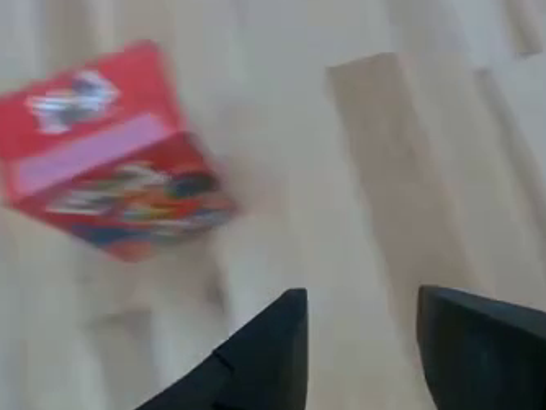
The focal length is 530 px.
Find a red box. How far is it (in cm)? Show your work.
Pixel: (105, 173)
Opposite edges: (7, 203), (186, 127)
Size in pixels = sqrt((186 - 7)^2 + (203 - 127)^2) = 194 px
Real size: about 6.8 cm
Distance from the camera = focal length * real size / size in pixels = 530 * 6.8 / 194 = 18.6 cm
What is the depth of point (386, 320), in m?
0.292
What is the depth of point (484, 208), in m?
0.308
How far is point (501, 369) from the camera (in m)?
0.073
